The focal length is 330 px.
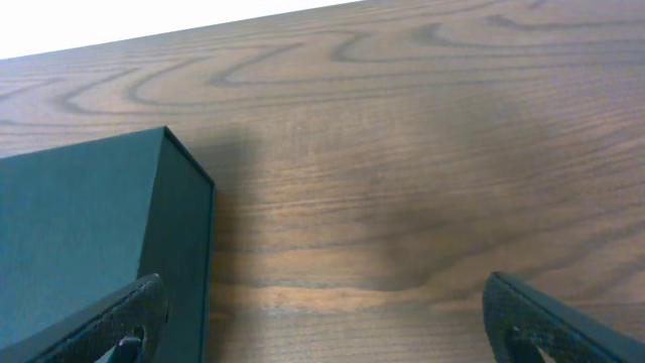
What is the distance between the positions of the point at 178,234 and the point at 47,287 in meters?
0.070

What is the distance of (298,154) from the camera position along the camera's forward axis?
11.53 inches

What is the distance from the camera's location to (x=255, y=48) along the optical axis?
1.243 ft

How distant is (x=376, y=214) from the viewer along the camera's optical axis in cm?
25.2

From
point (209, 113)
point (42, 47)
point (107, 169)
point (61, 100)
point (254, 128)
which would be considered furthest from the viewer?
point (42, 47)

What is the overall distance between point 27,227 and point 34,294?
0.154ft

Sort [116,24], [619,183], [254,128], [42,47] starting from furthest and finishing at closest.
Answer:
[42,47], [116,24], [254,128], [619,183]

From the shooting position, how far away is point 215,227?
270mm

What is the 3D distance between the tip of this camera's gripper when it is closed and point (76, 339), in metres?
0.057

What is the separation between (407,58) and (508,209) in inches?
7.01

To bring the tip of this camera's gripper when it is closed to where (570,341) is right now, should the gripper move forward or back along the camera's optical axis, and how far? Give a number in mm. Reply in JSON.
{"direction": "back", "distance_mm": 33}

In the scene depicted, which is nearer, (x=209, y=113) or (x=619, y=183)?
(x=619, y=183)

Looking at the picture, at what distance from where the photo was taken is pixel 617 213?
223 millimetres

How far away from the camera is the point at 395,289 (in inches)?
8.76

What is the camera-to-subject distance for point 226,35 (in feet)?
1.316

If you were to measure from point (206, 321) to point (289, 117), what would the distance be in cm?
18.9

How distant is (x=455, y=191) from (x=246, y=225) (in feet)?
0.547

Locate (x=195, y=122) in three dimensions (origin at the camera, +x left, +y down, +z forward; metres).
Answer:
(0.127, -0.059, 0.335)

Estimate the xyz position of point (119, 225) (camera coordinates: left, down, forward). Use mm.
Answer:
(114, 26, 185)

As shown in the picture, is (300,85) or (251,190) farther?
(300,85)

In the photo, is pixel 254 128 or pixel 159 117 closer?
pixel 254 128

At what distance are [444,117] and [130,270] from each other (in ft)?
0.855

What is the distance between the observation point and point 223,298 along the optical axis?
0.239 metres

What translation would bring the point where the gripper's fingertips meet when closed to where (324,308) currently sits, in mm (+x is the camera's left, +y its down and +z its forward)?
(-3, 53, 130)

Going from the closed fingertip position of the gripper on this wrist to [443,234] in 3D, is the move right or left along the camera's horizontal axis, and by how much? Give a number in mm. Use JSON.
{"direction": "right", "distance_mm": 90}

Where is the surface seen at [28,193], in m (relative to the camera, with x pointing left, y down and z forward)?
(0.188, 0.009, 0.209)

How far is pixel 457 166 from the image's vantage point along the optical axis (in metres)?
0.261
